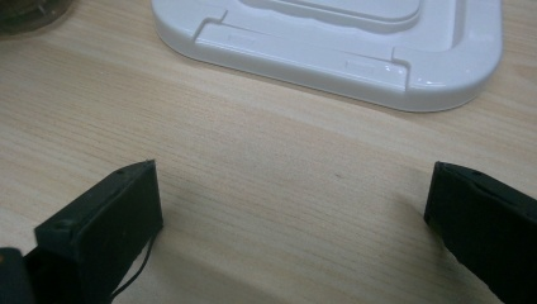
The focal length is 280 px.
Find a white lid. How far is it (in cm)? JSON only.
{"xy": [402, 53], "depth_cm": 11.7}
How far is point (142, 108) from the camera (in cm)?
11.8
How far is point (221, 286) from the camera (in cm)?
8.6
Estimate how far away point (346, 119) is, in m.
0.115
